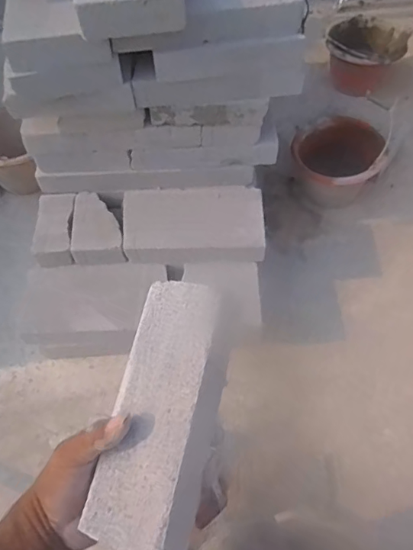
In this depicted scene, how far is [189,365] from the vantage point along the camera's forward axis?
372mm

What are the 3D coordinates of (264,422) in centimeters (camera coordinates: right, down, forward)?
(14.9, 37.9, 128.2)

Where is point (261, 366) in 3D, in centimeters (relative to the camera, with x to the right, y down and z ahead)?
(14.6, 24.3, 132.4)

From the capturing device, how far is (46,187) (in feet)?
4.52

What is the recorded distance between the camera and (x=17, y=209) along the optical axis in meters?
1.64

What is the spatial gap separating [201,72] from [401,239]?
2.904ft

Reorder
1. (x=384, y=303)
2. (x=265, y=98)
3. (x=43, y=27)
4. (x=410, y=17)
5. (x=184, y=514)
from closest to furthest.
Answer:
1. (x=43, y=27)
2. (x=184, y=514)
3. (x=265, y=98)
4. (x=384, y=303)
5. (x=410, y=17)

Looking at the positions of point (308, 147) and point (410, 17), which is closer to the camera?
point (308, 147)

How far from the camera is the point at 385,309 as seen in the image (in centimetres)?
147.0

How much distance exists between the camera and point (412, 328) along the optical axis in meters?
1.45

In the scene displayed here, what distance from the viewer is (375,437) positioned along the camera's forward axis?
1.30 metres

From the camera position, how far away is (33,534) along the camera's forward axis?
1.240 feet

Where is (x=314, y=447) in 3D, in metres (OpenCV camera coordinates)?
(0.271, 0.434, 1.265)

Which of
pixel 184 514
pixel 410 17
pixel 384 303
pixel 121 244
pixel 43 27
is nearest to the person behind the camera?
pixel 43 27

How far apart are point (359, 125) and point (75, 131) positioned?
844 mm

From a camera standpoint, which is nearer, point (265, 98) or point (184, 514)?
point (184, 514)

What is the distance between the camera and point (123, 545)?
347mm

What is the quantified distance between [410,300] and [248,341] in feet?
1.74

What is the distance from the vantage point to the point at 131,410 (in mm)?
384

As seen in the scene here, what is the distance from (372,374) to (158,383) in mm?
1132

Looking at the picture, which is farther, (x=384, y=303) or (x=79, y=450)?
(x=384, y=303)

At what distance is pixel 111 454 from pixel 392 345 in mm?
1206

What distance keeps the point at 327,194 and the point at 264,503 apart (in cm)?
97.2
